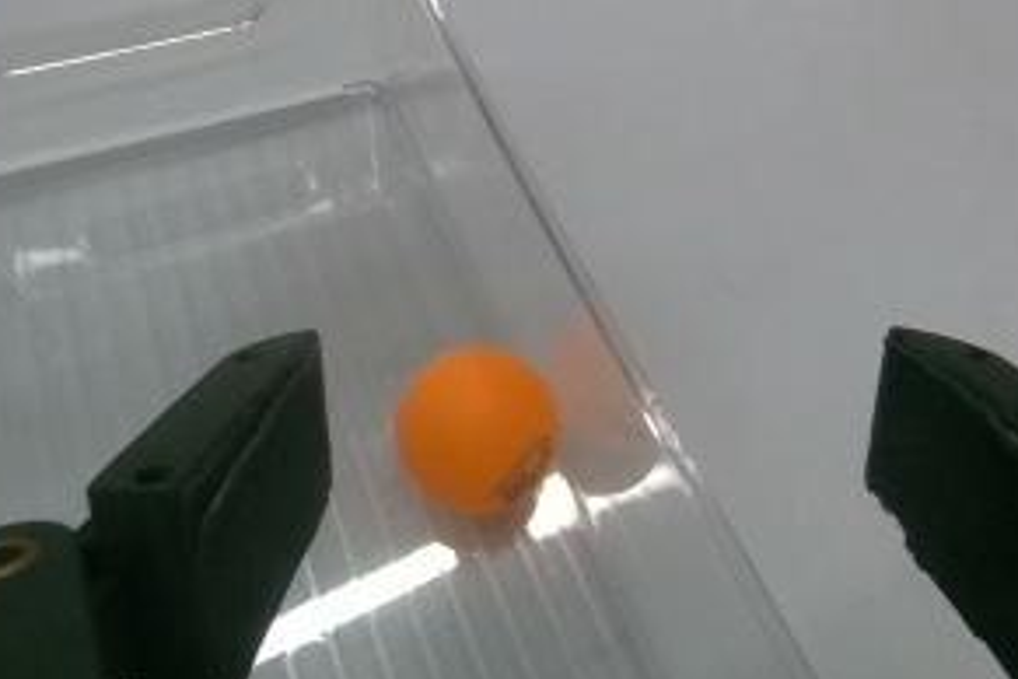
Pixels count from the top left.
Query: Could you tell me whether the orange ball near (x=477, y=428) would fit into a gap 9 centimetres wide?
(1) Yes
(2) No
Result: (1) Yes
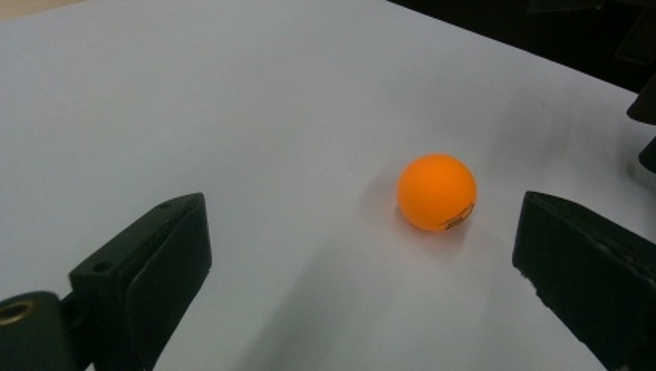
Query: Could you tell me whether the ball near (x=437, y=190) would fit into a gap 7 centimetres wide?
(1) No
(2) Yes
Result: (2) Yes
